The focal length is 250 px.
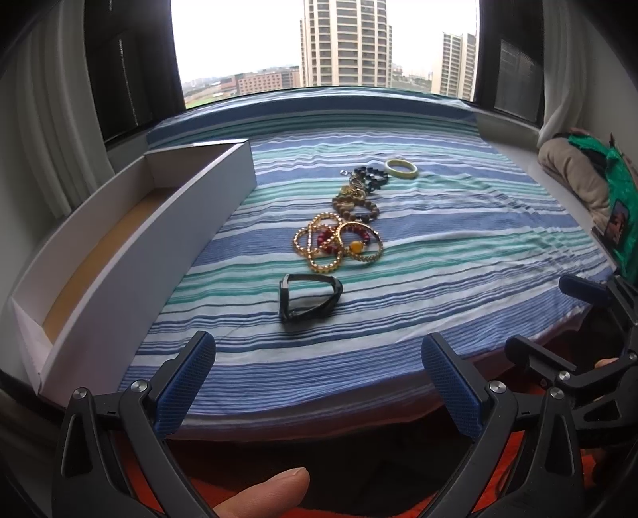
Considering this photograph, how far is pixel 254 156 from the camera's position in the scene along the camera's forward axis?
579 mm

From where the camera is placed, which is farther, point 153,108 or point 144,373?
point 153,108

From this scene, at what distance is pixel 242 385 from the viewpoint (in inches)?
8.29

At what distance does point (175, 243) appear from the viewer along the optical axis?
0.282m

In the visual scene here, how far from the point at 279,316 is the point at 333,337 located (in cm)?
6.4

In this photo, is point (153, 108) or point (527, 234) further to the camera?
point (153, 108)

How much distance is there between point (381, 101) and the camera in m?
0.675

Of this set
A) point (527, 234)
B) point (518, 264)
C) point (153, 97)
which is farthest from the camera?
point (153, 97)

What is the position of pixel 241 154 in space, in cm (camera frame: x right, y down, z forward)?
(-13.1, -19.3, 38.5)

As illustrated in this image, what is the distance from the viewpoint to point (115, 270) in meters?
0.192

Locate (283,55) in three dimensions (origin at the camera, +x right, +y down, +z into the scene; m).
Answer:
(-0.119, -0.754, 0.642)

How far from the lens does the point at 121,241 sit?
371 millimetres

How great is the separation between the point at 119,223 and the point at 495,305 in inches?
27.62

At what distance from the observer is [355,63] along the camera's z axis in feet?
2.280

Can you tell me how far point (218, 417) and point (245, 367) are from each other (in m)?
0.059

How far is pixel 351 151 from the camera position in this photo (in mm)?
572

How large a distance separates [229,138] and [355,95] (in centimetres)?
43.4
